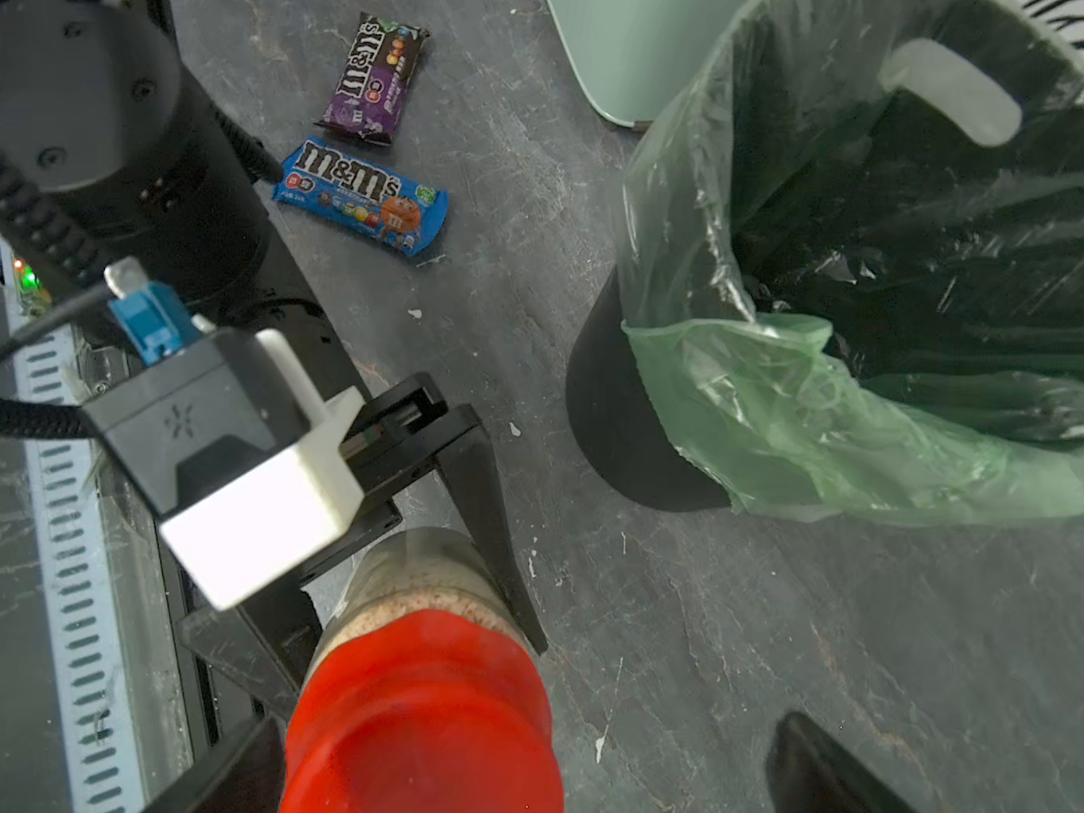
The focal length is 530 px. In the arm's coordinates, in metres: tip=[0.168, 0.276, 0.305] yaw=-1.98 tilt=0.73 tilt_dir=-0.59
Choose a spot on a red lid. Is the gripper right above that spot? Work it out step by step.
Red lid: at (420, 765)
Spot straight below the gripper: (509, 707)
Error right in the picture: about -0.020 m
Error up in the picture: about -0.010 m
Picture right, in the arm's axes = (cos(yaw), sin(yaw)) = (cos(-1.98), sin(-1.98)) = (-0.398, -0.917)
Picture up, in the arm's axes = (-sin(yaw), cos(yaw)) = (0.917, -0.398)
Move = error right * picture right + error up * picture up = -0.020 * (-0.398, -0.917) + (-0.010) * (0.917, -0.398) = (-0.001, 0.022) m
New position = tip + move = (0.168, 0.276) + (-0.001, 0.022) = (0.167, 0.298) m
Length of the move = sqrt((-0.001)^2 + 0.022^2) = 0.022 m
Lined up (within 0.02 m)? 0.022 >= 0.02, so no
